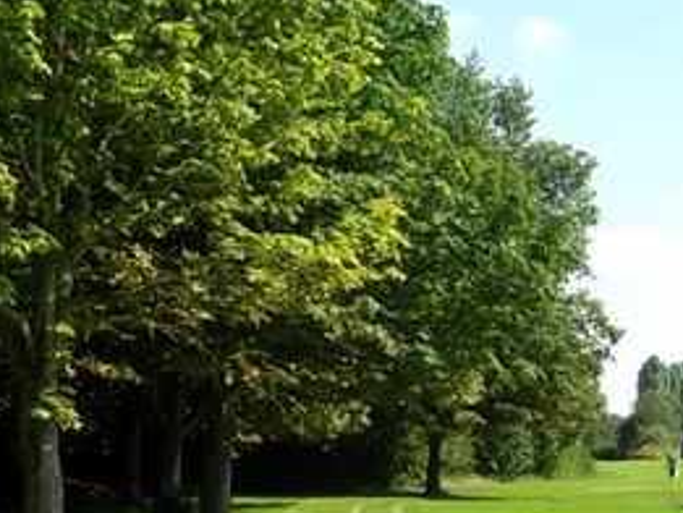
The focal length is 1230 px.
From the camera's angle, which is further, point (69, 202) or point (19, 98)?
point (69, 202)

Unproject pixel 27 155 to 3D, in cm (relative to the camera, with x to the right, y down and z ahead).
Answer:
(-436, -137, 1746)

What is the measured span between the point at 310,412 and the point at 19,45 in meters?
13.3

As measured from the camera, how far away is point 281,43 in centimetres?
1830

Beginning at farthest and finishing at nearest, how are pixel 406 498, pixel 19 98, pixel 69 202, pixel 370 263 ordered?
1. pixel 406 498
2. pixel 370 263
3. pixel 69 202
4. pixel 19 98

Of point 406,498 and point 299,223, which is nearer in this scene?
point 299,223

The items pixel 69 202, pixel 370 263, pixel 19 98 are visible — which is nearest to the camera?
pixel 19 98

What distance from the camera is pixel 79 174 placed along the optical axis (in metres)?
18.0

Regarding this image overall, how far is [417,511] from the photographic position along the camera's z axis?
122 feet

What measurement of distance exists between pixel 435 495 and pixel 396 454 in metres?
4.54

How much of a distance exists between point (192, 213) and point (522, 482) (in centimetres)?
4821

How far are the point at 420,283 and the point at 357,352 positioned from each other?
6.21 ft

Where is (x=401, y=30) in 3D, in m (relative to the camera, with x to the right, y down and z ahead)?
(1.25, -4.62, 26.04)

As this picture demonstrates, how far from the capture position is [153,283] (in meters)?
19.4

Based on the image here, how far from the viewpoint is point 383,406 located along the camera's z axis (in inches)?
1083

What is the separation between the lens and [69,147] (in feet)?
57.4

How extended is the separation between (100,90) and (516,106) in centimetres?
3921

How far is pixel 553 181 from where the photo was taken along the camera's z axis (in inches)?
2114

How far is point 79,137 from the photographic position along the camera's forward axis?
56.7 ft

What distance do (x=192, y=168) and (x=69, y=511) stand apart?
22.2 meters

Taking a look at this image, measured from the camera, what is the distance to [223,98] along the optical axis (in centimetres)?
1725

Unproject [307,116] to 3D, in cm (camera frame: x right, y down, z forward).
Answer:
(-55, -223, 2031)
